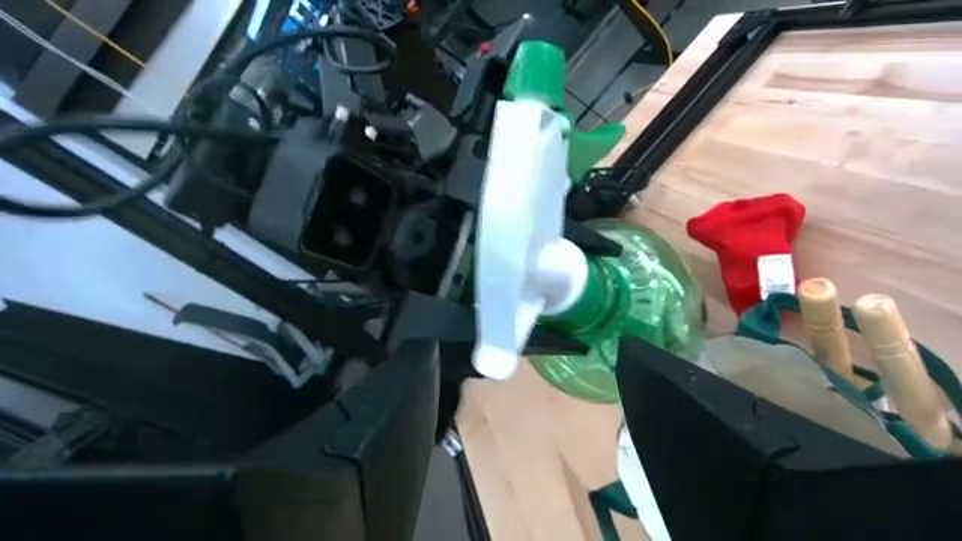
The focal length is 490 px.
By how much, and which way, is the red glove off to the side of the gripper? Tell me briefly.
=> 23.0 centimeters right, approximately.
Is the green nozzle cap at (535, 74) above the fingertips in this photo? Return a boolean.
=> True.
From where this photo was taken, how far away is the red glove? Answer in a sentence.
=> The depth is 45.6 centimeters.
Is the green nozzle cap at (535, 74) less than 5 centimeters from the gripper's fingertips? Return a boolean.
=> False
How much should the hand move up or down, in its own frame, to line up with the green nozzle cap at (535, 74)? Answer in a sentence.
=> You'd move 5.9 centimeters up.
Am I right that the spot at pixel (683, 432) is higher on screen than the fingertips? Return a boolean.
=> False.
